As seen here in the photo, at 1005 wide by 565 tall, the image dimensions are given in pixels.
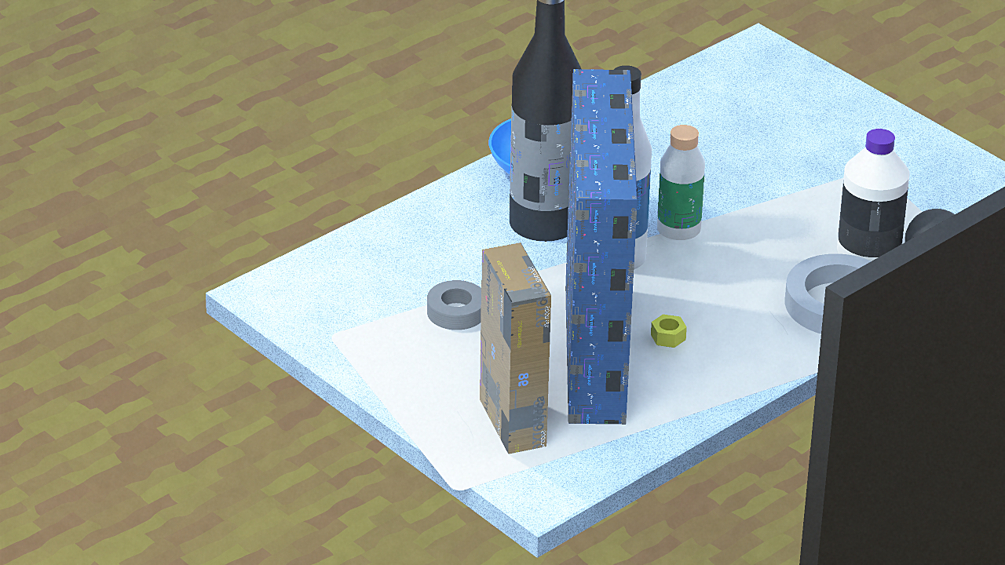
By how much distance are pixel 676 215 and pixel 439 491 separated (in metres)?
1.065

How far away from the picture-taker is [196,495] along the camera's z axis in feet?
14.456

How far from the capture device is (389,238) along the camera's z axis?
346.9 cm

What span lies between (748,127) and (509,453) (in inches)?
25.57

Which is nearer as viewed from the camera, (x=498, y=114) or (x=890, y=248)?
(x=890, y=248)

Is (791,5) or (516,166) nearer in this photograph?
(516,166)

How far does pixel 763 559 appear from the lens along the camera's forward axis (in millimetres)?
4318

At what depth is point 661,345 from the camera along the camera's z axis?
10.902 ft

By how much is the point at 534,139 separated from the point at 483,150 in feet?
5.594

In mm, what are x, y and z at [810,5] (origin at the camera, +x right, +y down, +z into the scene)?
(522, -469, 5466)

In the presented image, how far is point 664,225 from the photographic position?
3472mm

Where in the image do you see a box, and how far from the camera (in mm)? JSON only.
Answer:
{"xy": [600, 246], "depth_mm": 3089}

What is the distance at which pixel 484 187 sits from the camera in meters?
3.551

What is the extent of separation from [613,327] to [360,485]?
133.9cm

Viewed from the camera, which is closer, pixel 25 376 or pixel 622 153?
pixel 622 153

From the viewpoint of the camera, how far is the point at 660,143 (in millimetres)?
3627

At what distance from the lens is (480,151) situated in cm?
509.5

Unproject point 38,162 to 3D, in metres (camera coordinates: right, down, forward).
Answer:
(-0.726, -0.189, 5.050)
